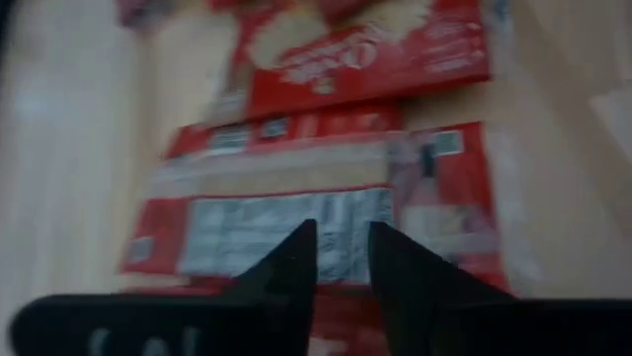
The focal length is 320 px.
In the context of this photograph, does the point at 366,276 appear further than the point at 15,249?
No

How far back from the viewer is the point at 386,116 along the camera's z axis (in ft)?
0.495

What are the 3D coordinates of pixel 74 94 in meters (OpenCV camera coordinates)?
(-0.234, -0.083, 0.304)

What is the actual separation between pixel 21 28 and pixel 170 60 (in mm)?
292

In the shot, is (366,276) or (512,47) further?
(512,47)

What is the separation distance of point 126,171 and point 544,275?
26.9cm

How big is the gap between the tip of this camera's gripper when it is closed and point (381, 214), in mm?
21

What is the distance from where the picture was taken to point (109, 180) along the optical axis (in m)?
0.249

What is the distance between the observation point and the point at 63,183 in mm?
270

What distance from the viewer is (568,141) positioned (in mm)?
136

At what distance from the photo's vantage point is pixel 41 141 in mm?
302

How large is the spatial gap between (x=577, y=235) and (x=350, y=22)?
15.1 cm

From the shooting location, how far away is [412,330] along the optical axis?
0.070 meters

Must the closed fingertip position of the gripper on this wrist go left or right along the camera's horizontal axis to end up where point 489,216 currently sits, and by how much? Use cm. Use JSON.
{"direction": "right", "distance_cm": 5.8}

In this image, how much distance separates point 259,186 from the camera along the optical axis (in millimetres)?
149

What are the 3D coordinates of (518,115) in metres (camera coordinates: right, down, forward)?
(0.093, -0.030, 0.147)

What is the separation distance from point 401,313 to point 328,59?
5.50 inches

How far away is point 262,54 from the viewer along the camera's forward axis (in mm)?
197

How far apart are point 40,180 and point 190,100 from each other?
171 millimetres

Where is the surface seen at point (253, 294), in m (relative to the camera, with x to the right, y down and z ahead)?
(-0.012, 0.021, 0.059)

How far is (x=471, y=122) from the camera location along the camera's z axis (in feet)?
0.500

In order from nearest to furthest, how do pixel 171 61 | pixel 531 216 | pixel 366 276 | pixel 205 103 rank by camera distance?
pixel 366 276 < pixel 531 216 < pixel 205 103 < pixel 171 61

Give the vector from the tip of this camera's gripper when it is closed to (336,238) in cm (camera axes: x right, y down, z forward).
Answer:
(-0.3, 0.3, 1.5)

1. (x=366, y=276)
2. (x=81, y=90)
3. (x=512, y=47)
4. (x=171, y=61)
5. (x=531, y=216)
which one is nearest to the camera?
(x=366, y=276)

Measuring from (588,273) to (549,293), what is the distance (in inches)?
0.62

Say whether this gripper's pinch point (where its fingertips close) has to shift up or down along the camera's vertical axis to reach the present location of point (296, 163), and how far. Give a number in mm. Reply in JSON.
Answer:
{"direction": "up", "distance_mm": 27}
